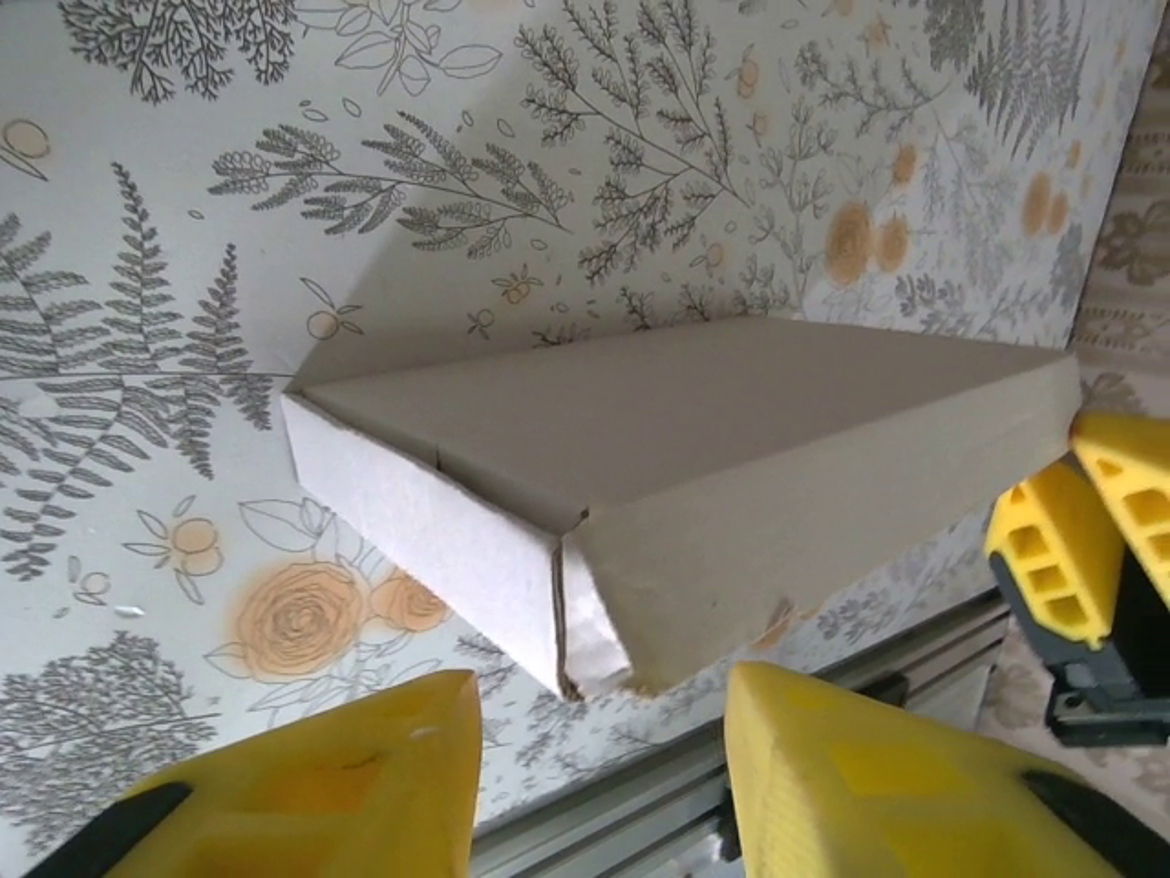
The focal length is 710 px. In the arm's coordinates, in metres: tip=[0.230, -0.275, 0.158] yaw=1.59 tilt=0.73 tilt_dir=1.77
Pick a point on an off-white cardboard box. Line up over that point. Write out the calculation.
Off-white cardboard box: at (624, 502)
Going straight down, the gripper lands at: (522, 639)
Error right in the picture ≈ 0.013 m
Error up in the picture ≈ 0.021 m
Picture right, in the arm's axes = (cos(yaw), sin(yaw)) = (cos(1.59), sin(1.59)) = (-0.019, 1.000)
Picture up, in the arm's axes = (-sin(yaw), cos(yaw)) = (-1.000, -0.019)
Move = error right * picture right + error up * picture up = 0.013 * (-0.019, 1.000) + 0.021 * (-1.000, -0.019) = (-0.021, 0.013) m
New position = tip + move = (0.230, -0.275) + (-0.021, 0.013) = (0.209, -0.262) m
Distance to move = sqrt((-0.021)^2 + 0.013^2) = 0.025 m
Lined up before moving (within 0.02 m)? 0.025 >= 0.02, so no
